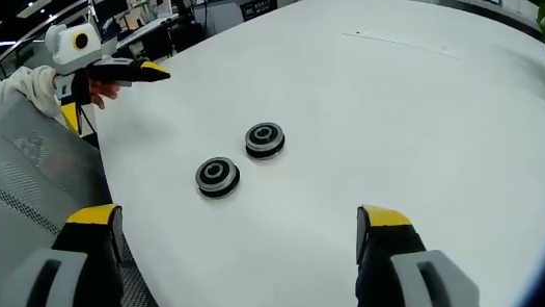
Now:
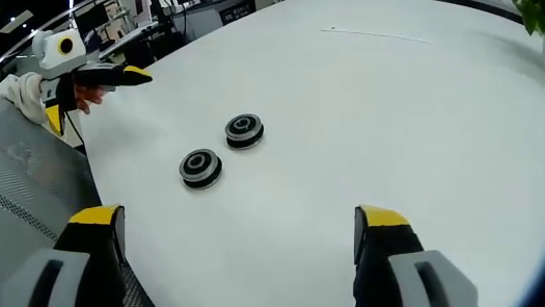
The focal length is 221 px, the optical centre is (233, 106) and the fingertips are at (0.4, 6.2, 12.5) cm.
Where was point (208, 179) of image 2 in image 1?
[225, 189]
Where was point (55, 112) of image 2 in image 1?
[71, 109]
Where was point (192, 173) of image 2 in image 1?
[209, 182]
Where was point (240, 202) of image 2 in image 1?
[255, 211]
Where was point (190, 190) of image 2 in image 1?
[206, 199]
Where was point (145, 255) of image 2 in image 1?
[153, 256]
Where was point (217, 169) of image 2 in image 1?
[235, 179]
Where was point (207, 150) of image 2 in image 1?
[225, 158]
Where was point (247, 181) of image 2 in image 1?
[265, 191]
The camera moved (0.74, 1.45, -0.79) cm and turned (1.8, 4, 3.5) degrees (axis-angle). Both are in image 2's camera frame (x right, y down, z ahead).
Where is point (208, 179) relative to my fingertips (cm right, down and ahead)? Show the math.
Same point in image 1: (225, 189)
Lens distortion: small
With the camera's turn undone = (225, 189) rotated by (-1.8, -4, -3.5) degrees = (215, 198)
Parallax in y = 198 − 179 = 19 px
Pixels from centre = 198 − 106 = 92 px
Depth = (focal length × move down − pixels from centre × move ahead) ÷ parallax = (221 × 1.45 − 92 × (-0.79)) ÷ 19 = (320.45 − (-72.68)) ÷ 19 = 393.13 ÷ 19 = 20.7 cm
Right of the camera ≈ -2.5 cm
Down from the camera ≈ 7.2 cm
From the fingertips = (right, down, depth) − fingertips = (-2.5, 7.2, 20.7) − (0.4, 6.2, 12.5) = (-2.9, 1.0, 8.2) cm
Between the fingers? no
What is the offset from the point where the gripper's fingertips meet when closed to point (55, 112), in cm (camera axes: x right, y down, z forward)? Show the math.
Same point in image 1: (71, 109)
Lens distortion: too large to triangulate
Depth by eye ≈ 20.3 cm
Right of the camera ≈ -21.6 cm
Down from the camera ≈ 0.8 cm
From the fingertips = (right, down, depth) − fingertips = (-21.6, 0.8, 20.3) − (0.4, 6.2, 12.5) = (-22.0, -5.4, 7.8) cm
Between the fingers? no
